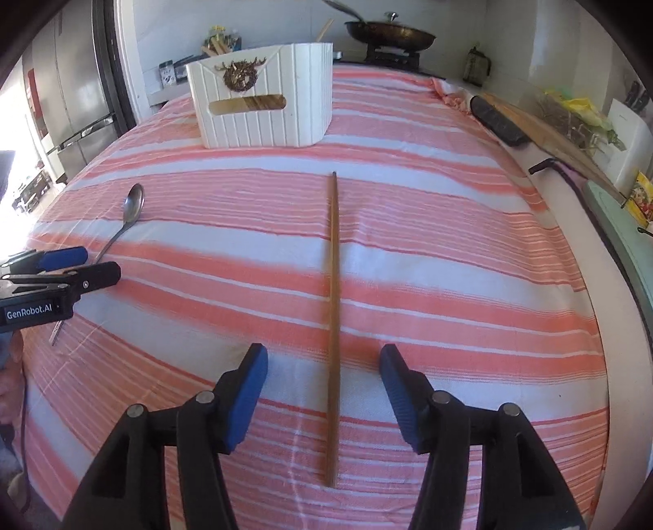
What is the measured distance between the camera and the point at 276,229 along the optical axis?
17.6 centimetres

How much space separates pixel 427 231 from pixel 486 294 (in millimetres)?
64

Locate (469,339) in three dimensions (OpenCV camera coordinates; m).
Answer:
(0.086, 0.034, 0.125)

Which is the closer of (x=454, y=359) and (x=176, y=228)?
(x=454, y=359)

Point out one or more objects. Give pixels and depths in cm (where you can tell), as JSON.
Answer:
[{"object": "dark board", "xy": [501, 121], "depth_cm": 27.1}, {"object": "wok", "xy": [390, 36]}, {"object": "fridge", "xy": [77, 93]}, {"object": "wooden chopstick", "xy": [334, 310], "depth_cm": 13.8}, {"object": "spoon", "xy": [129, 211], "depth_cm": 19.1}]

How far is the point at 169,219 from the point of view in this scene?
0.186 meters

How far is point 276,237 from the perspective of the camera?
0.171m

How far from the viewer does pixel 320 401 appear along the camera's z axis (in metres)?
0.109

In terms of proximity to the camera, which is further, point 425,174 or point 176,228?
point 425,174

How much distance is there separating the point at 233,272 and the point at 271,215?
0.188ft

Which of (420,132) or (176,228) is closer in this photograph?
(176,228)

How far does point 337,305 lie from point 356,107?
378 millimetres

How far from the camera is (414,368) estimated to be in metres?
0.118

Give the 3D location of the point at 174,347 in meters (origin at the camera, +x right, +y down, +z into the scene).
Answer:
(-0.085, 0.038, 0.123)

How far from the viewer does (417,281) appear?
0.488ft

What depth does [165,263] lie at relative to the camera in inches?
6.22

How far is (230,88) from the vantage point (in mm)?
194

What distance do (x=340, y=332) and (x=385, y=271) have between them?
1.98 inches
